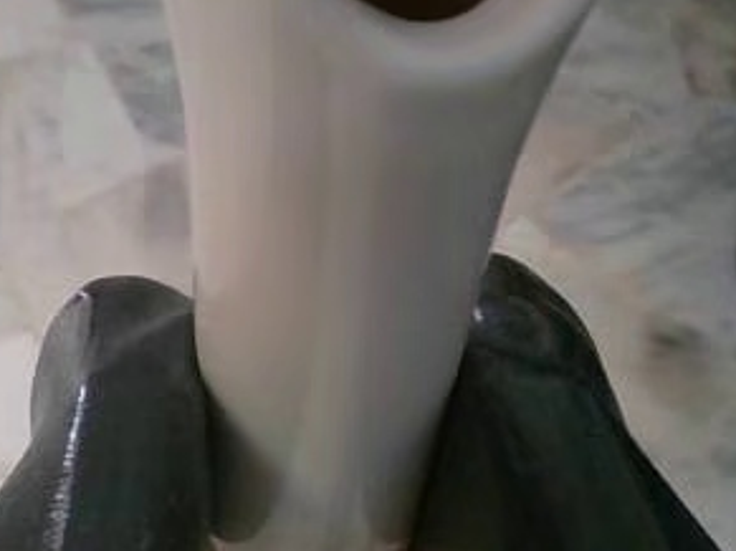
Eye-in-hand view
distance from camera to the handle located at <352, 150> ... 6.3 cm.
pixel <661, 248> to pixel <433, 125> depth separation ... 109.7 cm.
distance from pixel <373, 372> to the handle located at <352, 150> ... 1.9 cm.
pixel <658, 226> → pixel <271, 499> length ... 114.8 cm.
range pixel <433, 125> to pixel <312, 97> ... 0.7 cm.
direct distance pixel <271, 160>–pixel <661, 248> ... 114.1 cm.
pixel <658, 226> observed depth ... 118.3 cm.
